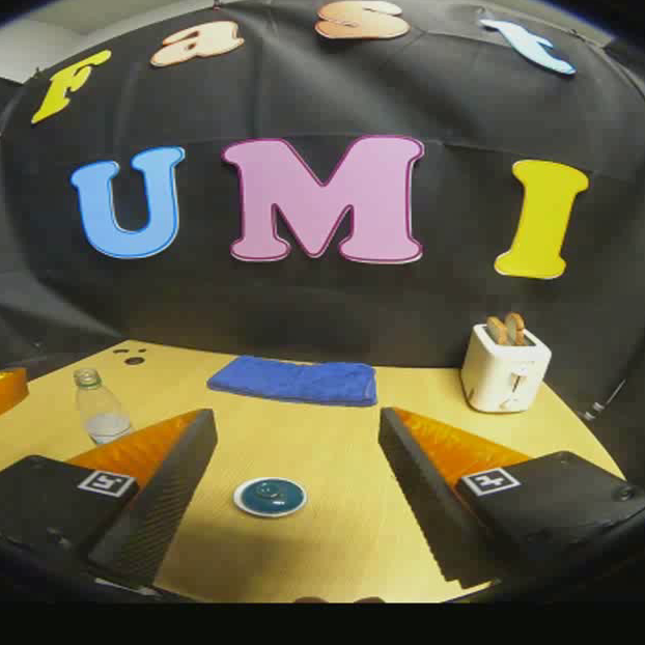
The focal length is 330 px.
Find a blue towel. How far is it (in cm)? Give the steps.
Pixel: (334, 383)
Opposite edges: (215, 375), (376, 386)
Apparent size = √((376 − 215)² + (386 − 375)²) = 161 px
True size ≈ 36.5 cm
Depth = focal length × true size ÷ apparent size = 330 × 36.5 ÷ 161 = 74.8 cm
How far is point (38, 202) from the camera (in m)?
0.82
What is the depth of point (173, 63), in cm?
61.2
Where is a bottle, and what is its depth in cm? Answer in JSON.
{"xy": [104, 419], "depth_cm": 31.3}
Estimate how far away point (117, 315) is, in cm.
88.6
